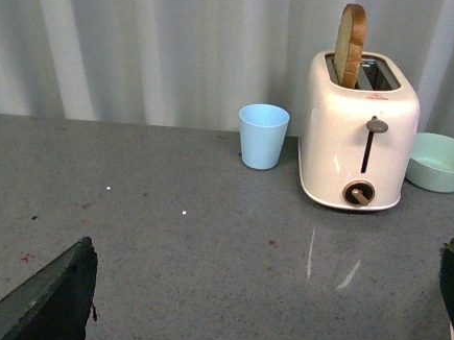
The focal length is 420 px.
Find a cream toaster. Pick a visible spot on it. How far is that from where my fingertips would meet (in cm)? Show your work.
Where the fingertips would meet: at (265, 253), depth ≈ 10.2 cm
Cream toaster: at (360, 128), depth ≈ 48.8 cm
Ahead = object depth − fingertip depth = 48.8 − 10.2 = 38.6 cm
Right of the fingertips ≈ 14.5 cm
Down from the fingertips ≈ -6.5 cm
Straight-line distance = √(ahead² + right² + down²) = √(38.6² + 14.5² + (-6.5)²) = 41.7 cm
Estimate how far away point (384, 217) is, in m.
0.552
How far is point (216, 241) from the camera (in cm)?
50.9
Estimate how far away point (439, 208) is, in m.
0.572
